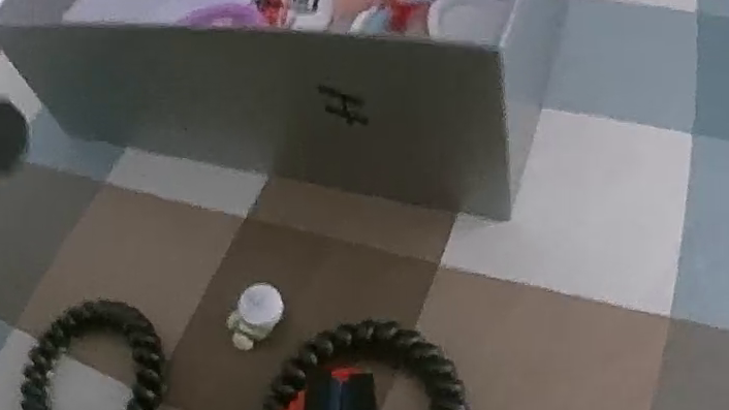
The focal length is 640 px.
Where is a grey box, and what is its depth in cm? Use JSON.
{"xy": [261, 98], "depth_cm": 17.1}
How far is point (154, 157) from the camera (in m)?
0.22
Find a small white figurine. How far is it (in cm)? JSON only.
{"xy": [259, 315], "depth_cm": 16.7}
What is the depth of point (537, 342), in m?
0.15
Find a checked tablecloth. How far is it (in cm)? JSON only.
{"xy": [716, 170], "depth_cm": 16.6}
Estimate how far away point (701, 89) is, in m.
0.18
